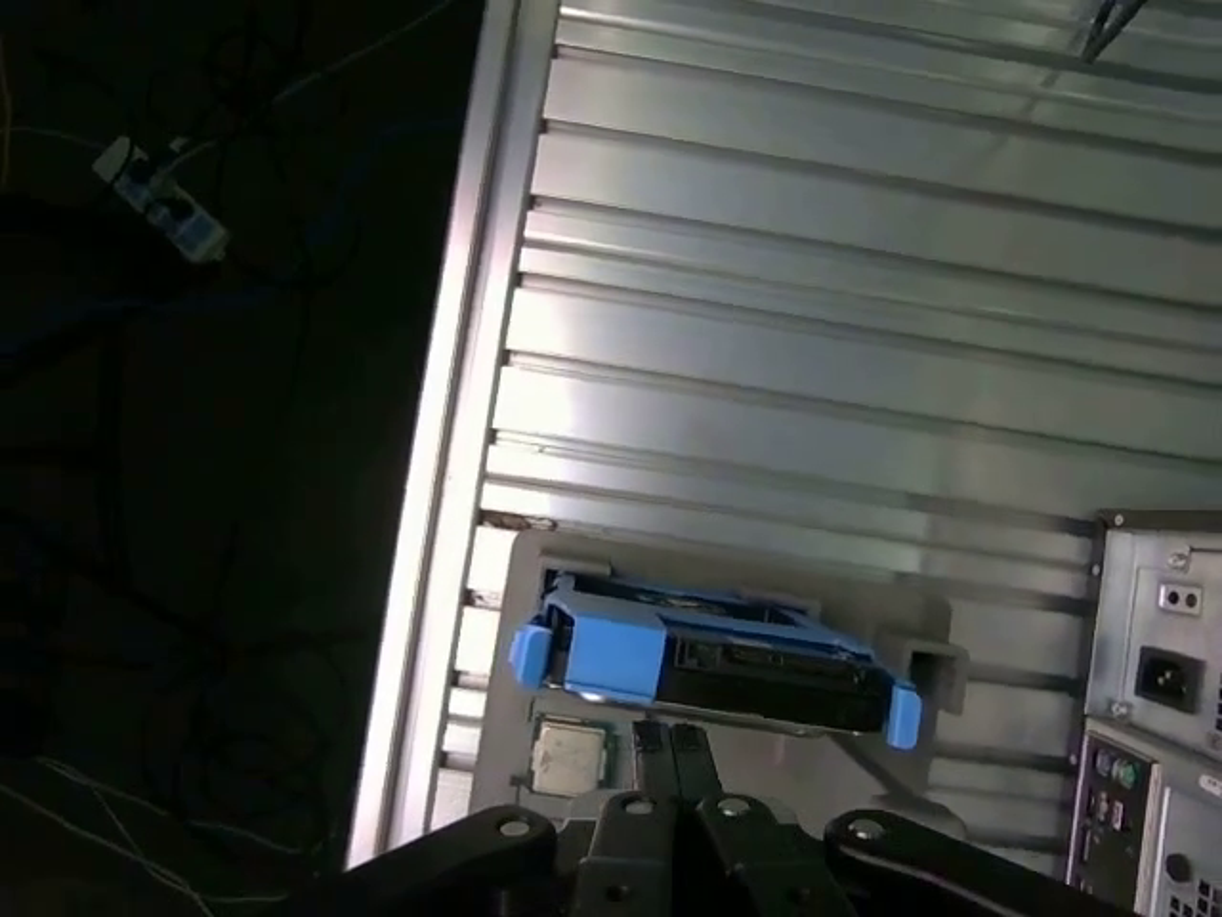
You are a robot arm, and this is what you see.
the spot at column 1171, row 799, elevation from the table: 0.07 m.
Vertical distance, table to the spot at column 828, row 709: 0.16 m.
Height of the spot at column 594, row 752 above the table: 0.02 m.
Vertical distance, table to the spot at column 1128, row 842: 0.05 m.
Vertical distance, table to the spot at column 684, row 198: 0.00 m.
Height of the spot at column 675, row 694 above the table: 0.16 m.
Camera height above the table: 0.37 m.
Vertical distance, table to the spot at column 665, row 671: 0.16 m.
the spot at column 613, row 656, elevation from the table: 0.16 m.
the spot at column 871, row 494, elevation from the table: 0.00 m.
